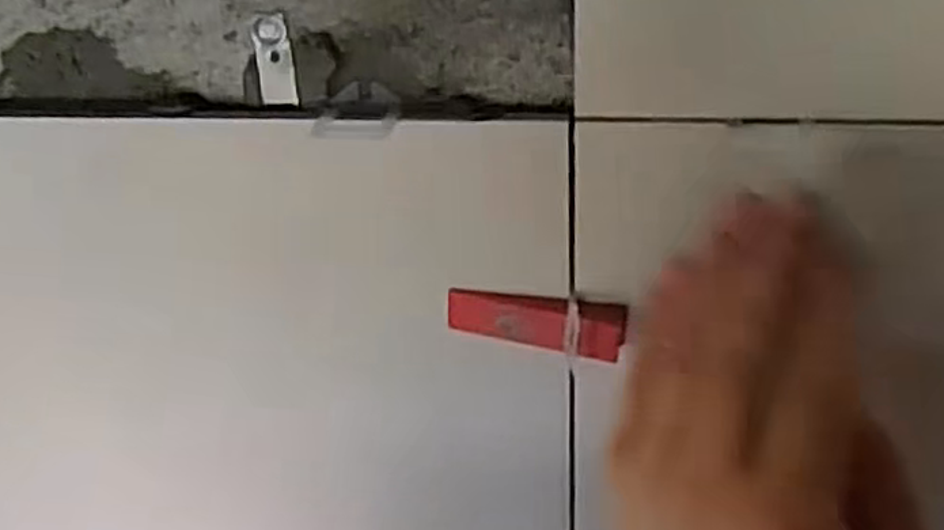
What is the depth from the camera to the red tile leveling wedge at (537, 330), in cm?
39.3
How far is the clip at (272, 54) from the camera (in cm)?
38.3
